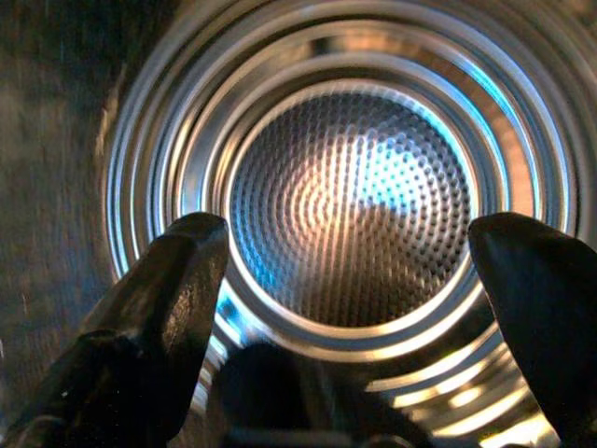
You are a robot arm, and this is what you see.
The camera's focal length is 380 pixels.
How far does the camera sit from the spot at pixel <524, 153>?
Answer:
Somewhere near 15.7 in.
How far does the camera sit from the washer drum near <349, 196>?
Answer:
Somewhere near 18.3 in.
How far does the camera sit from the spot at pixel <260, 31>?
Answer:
Somewhere near 17.0 in.
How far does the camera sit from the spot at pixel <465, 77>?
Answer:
Somewhere near 15.9 in.
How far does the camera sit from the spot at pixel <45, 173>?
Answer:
Somewhere near 16.1 in.
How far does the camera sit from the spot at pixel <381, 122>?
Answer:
Somewhere near 17.6 in.
